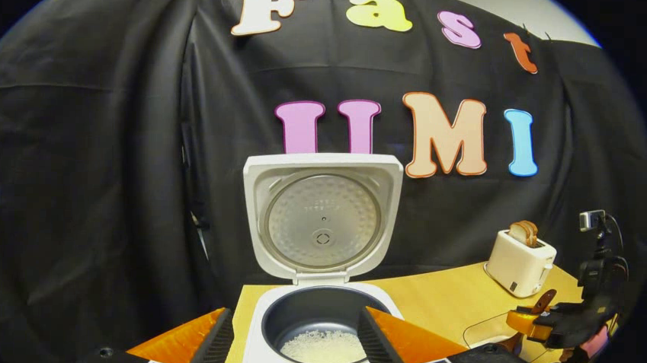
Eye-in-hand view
Query: The lid less wide than 0.34 m? Answer yes or no.
Result: Yes.
